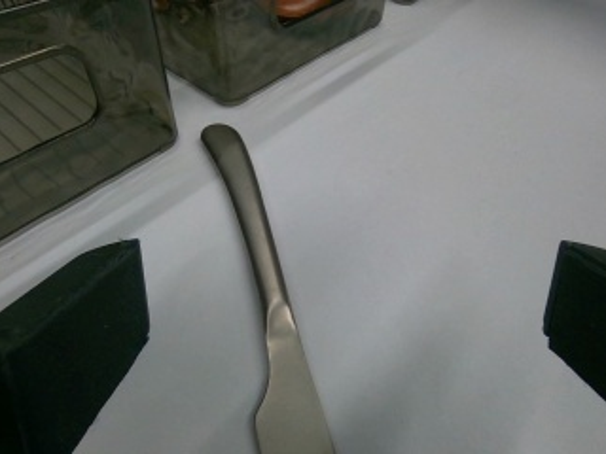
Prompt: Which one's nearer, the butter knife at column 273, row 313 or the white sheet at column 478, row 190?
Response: The closer one is the butter knife.

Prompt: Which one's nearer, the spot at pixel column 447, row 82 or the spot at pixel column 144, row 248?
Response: The closer one is the spot at pixel column 144, row 248.

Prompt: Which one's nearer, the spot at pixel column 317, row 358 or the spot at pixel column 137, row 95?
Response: The closer one is the spot at pixel column 317, row 358.

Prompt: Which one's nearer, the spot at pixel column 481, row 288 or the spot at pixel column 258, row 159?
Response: The closer one is the spot at pixel column 481, row 288.

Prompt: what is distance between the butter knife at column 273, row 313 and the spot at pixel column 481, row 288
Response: They're about 3.3 inches apart.

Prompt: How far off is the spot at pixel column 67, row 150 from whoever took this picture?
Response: 6.3 inches.

